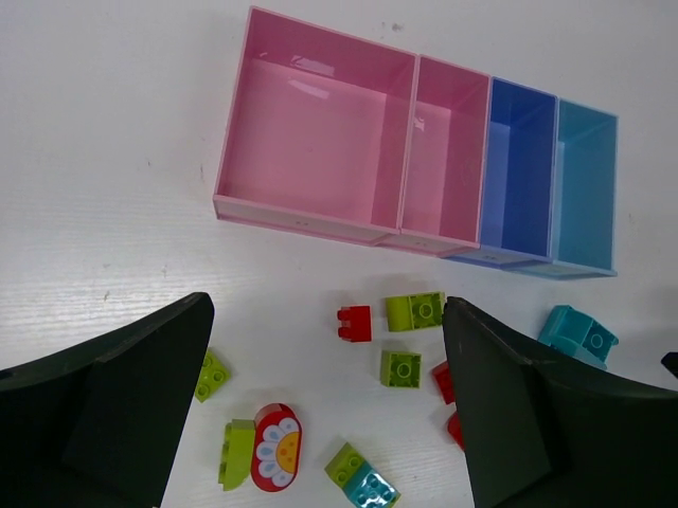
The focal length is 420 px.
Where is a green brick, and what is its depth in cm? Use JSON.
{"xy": [400, 367], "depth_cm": 39.0}
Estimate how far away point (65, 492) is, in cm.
7.6
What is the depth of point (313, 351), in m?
0.384
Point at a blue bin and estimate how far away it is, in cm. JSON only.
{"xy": [521, 129], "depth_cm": 44.6}
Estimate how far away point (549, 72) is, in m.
0.495
